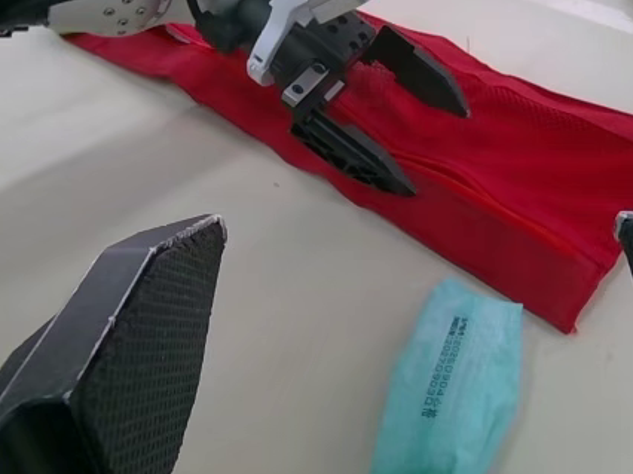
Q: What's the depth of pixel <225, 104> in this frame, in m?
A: 0.408m
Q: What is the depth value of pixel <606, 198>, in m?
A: 0.314m
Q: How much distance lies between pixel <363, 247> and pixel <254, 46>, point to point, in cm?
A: 12.2cm
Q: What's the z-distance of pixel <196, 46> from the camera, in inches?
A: 17.5in
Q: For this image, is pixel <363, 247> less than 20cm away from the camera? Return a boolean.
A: False
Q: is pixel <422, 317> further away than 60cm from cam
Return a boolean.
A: False
